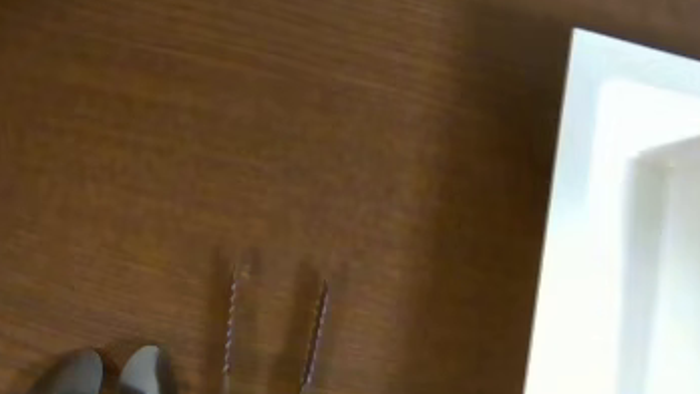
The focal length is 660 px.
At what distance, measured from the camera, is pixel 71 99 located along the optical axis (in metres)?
0.30

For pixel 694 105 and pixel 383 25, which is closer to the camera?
pixel 694 105

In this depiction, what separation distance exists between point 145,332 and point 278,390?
6.4cm

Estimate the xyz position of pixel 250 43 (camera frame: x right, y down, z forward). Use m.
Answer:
(-0.049, -0.075, 0.323)

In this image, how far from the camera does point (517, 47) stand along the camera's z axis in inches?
13.53

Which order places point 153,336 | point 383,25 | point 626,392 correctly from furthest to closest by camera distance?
point 383,25
point 626,392
point 153,336

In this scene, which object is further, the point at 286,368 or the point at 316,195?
the point at 316,195

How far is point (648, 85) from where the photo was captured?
0.29 metres

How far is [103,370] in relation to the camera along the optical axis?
276mm

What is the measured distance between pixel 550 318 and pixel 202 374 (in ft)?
0.49

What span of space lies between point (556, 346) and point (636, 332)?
0.08 metres

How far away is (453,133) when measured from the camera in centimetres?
32.6

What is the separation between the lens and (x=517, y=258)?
0.32m

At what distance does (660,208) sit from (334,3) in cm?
19.2

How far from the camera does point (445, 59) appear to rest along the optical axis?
0.34m

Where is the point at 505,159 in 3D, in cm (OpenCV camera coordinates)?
(7.7, -1.8, 32.7)

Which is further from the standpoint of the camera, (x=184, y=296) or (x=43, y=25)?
(x=43, y=25)

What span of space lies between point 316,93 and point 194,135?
0.06 metres

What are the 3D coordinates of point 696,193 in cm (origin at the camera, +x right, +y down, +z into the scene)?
(16.1, -0.1, 30.7)

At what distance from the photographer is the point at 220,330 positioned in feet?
0.94

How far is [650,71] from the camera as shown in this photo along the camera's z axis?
0.952ft

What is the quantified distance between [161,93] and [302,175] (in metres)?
0.08

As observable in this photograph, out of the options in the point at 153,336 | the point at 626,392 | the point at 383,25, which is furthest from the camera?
the point at 383,25
